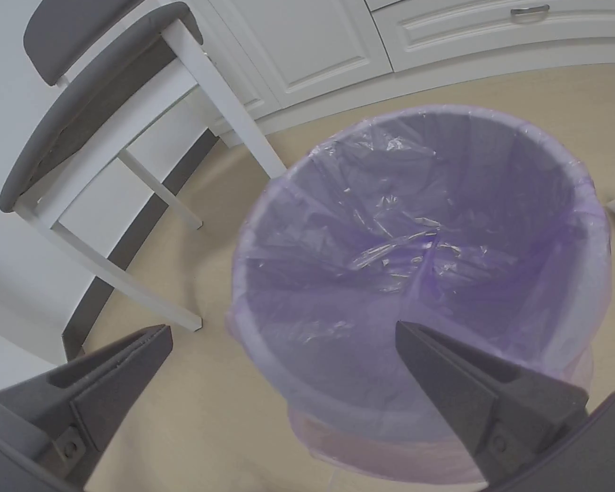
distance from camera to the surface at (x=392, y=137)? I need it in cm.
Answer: I'd say 20.1 cm.
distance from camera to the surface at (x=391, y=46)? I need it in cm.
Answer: I'd say 50.4 cm.
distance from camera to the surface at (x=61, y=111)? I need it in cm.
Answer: I'd say 15.3 cm.
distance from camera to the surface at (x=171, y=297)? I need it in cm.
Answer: I'd say 60.2 cm.
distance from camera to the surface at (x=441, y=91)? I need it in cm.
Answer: I'd say 56.0 cm.
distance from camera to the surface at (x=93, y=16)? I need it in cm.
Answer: I'd say 25.7 cm.
